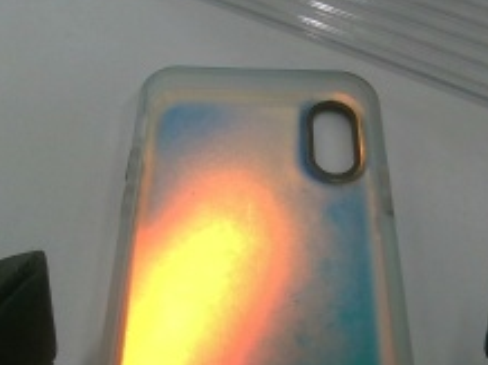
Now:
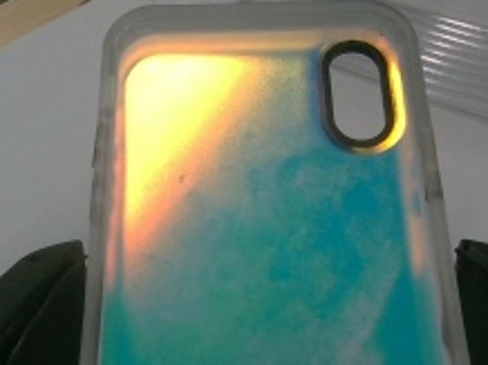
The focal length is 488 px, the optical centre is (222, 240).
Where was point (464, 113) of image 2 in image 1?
out of view
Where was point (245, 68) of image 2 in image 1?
moved
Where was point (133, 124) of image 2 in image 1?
moved
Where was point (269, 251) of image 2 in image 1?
moved
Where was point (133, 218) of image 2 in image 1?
moved
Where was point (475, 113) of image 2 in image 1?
out of view
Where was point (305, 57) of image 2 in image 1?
moved
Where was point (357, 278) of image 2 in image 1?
moved
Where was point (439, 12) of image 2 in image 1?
out of view
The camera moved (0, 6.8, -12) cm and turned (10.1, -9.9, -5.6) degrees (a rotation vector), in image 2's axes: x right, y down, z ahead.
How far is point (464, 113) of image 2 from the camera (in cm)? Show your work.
Match in image 1: out of view, so can't triangulate
Estimated depth: about 26.6 cm
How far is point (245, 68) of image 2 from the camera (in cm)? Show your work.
Match in image 1: it moved, so can't triangulate
Estimated depth: about 10.0 cm
